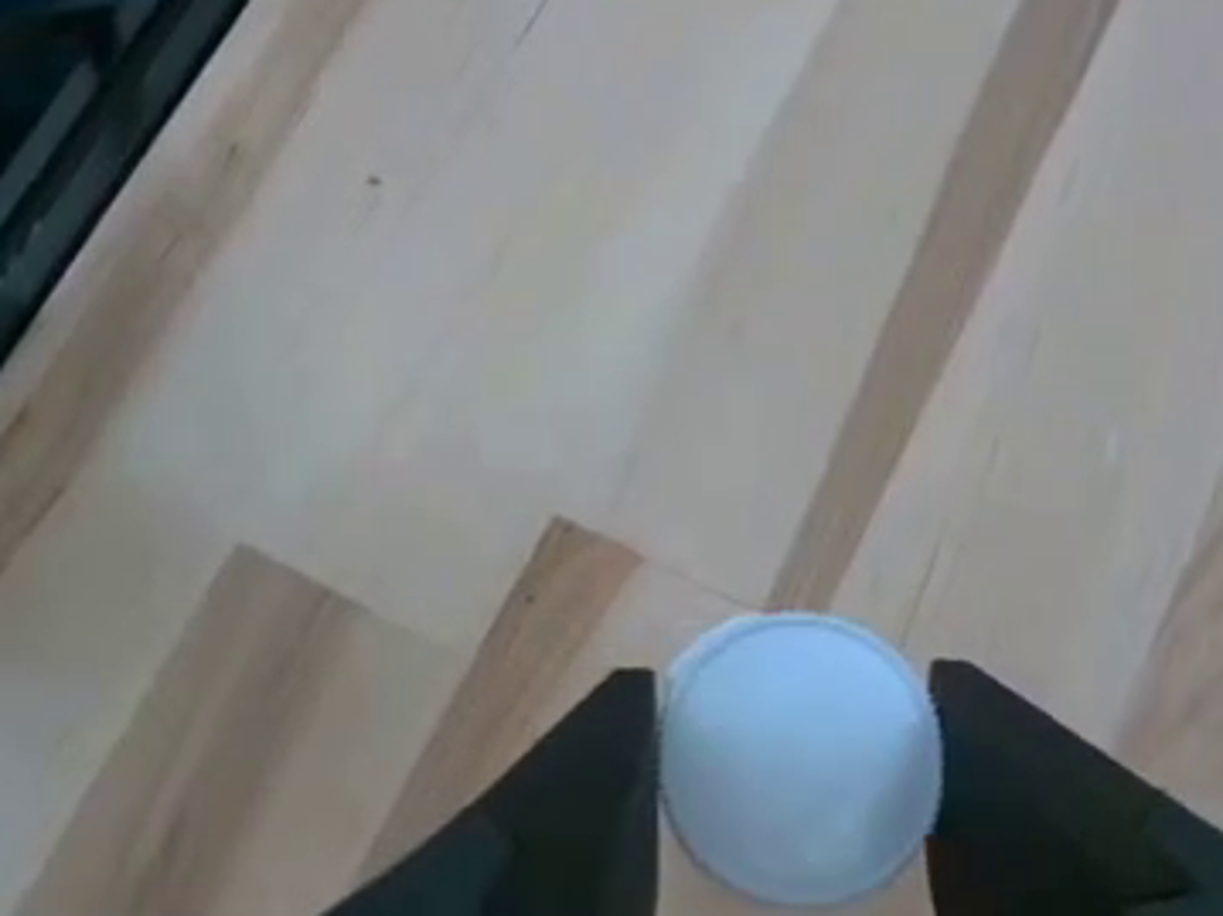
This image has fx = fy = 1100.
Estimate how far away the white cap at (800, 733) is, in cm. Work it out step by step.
Actual size ≈ 2.6 cm
Opposite edges: (800, 611), (800, 907)
Size in the image = 907 - 611 = 296 px
Depth = focal length × actual size / size in the image = 1100 × 2.6 / 296 = 9.7 cm
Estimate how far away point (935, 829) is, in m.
0.092
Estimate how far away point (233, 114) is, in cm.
19.6
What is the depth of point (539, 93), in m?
0.191
